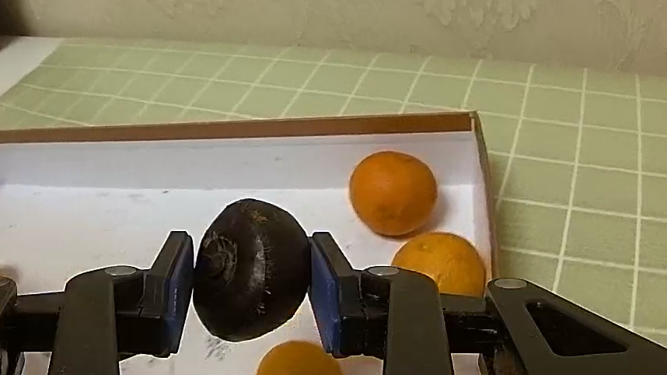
### Of the tray at 58,205 and the orange fruit at 391,184, which one is farther from the camera?
1: the orange fruit 2: the tray
2

### Tell me if the orange fruit at 391,184 would slide into a 0.019 m opening without touching the sides.
1: No 2: Yes
1

